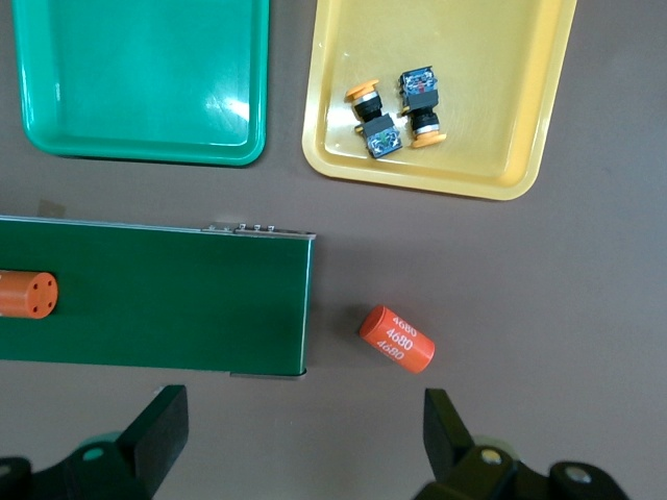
Question: If someone blew on the green tray at (165,297) from the side facing the middle of the photo, which way would it drift in the image, right or left?
Answer: Left.

Question: The green tray at (165,297) would vanish from the frame earliest under a pan in which direction, left or right?
Answer: Right.

